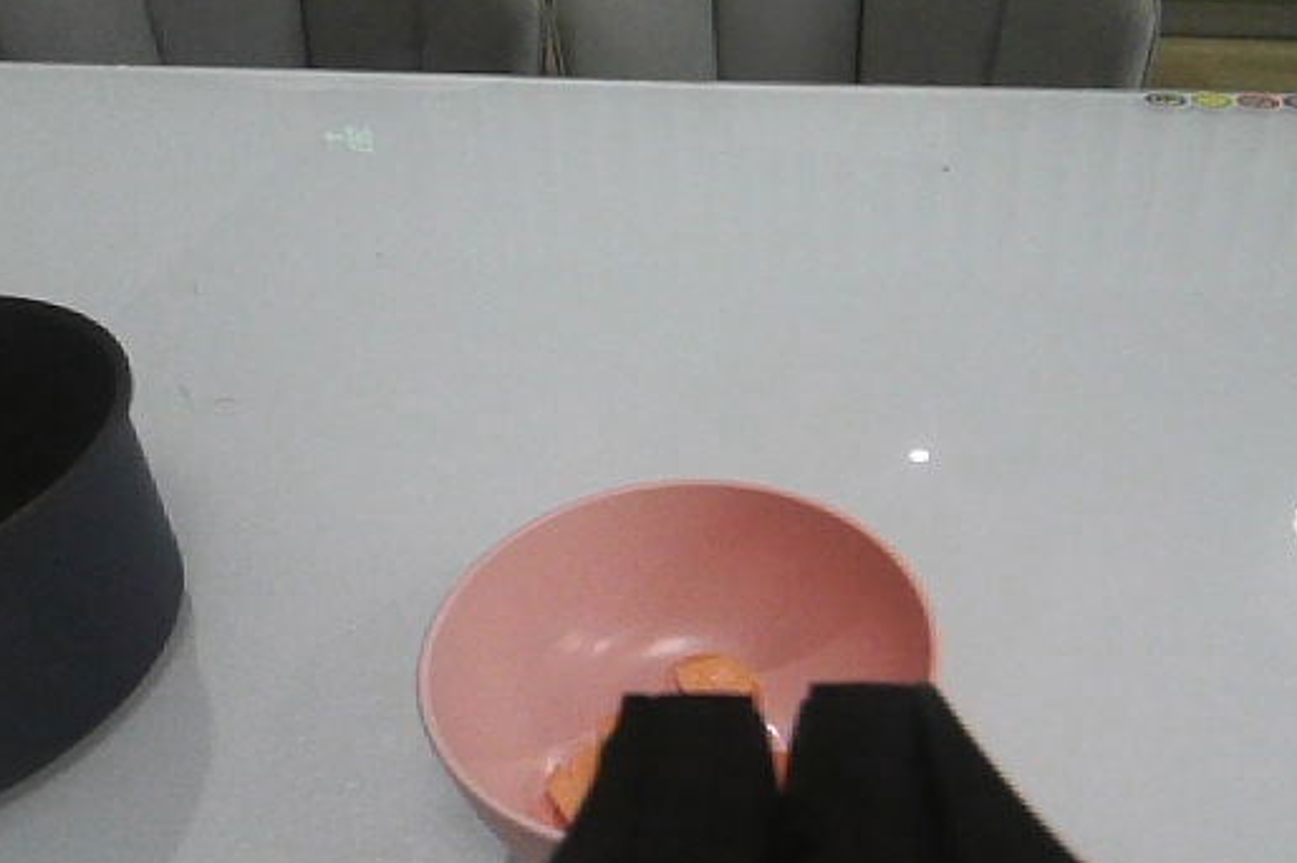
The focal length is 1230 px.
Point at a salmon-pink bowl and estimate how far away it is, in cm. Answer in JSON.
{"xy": [687, 601], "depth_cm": 39.4}
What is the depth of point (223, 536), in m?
0.457
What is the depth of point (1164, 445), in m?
0.496
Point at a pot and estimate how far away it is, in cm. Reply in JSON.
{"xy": [29, 553], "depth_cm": 33.5}
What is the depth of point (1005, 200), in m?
0.670
